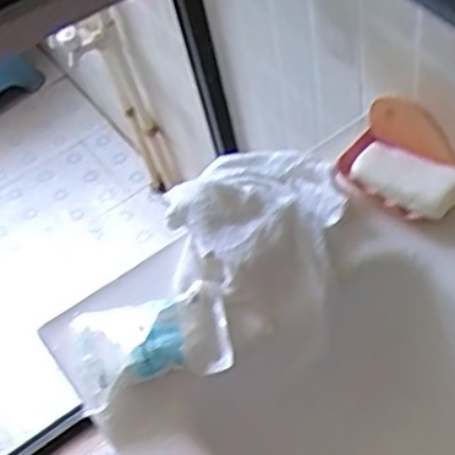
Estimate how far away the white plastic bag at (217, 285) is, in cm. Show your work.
Opposite edges: (72, 355), (345, 194)
Actual size ≈ 31.7 cm
Apparent size = sqrt((345 - 72)^2 + (355 - 194)^2) = 317 px
Focal length ≈ 690 px
Distance from the camera = focal length * actual size / apparent size = 690 * 31.7 / 317 = 69.0 cm
